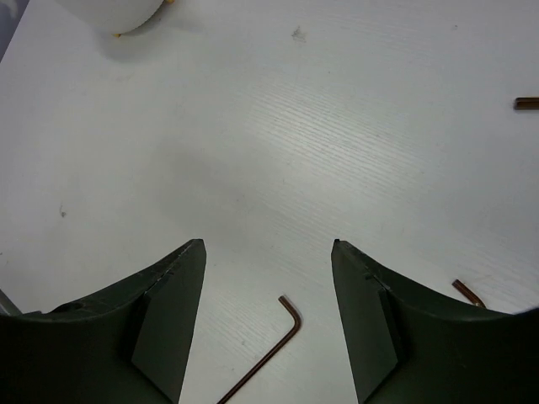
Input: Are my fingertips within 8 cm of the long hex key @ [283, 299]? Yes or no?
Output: No.
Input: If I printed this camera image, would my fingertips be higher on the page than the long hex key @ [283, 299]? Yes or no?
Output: Yes.
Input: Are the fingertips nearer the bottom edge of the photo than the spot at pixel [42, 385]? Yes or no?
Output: No.
